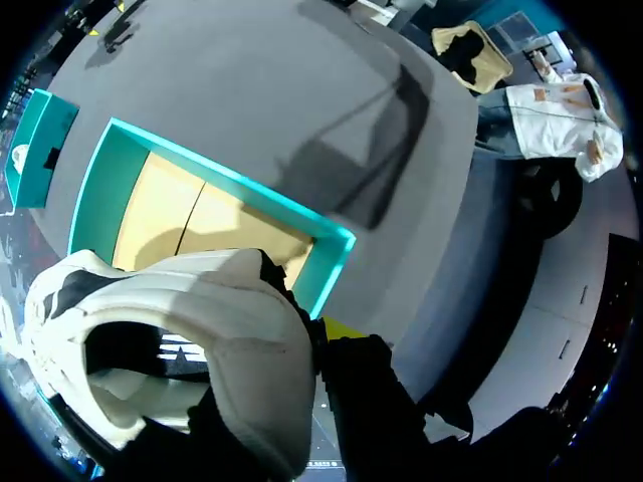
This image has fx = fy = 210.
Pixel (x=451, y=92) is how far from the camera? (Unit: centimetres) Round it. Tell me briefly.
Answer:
Roughly 40 cm from the viewpoint.
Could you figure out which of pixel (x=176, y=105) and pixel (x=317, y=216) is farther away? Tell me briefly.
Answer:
The farther one is pixel (x=176, y=105).
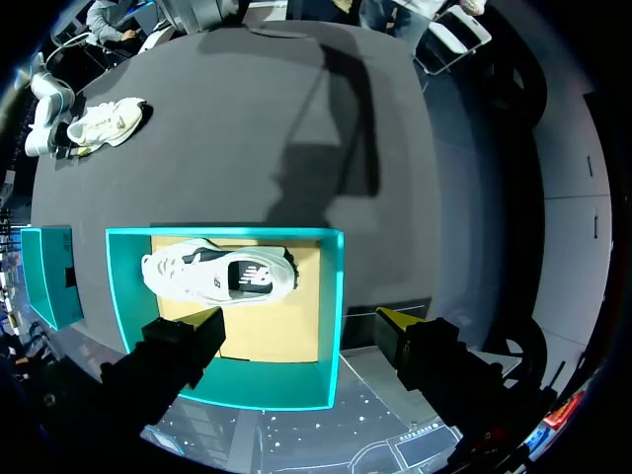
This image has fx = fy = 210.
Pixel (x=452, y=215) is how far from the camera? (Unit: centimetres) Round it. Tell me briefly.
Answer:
Roughly 53 cm from the viewpoint.
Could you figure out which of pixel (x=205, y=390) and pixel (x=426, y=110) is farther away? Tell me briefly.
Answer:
The farther one is pixel (x=426, y=110).
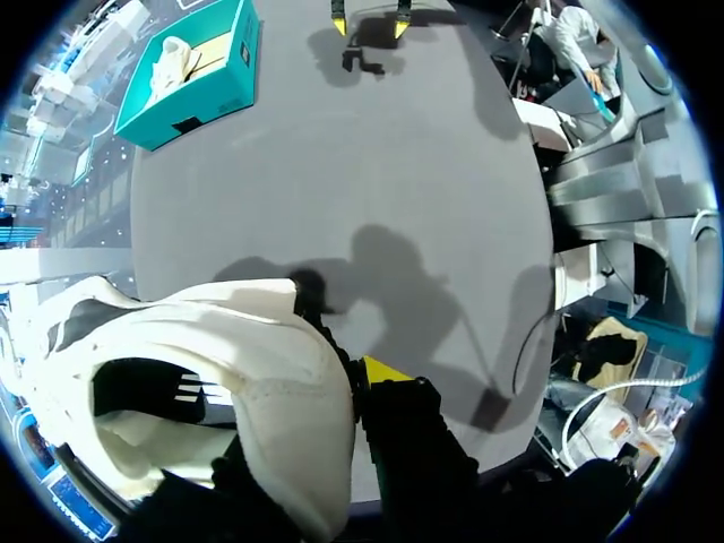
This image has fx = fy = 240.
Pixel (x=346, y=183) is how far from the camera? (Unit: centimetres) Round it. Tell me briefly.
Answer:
Roughly 39 cm from the viewpoint.
